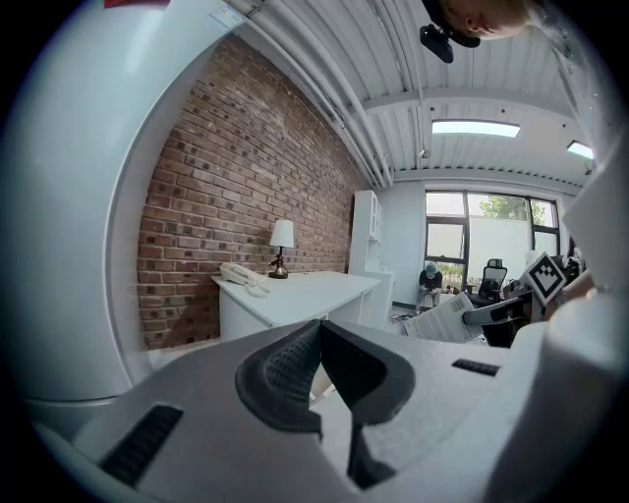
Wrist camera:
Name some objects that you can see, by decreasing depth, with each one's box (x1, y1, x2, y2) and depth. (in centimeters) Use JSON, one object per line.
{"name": "white cabinet", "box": [349, 191, 395, 329], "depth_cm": 195.3}
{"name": "white table lamp", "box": [269, 220, 294, 279], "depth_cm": 91.3}
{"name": "white telephone", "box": [220, 262, 270, 299], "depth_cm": 64.2}

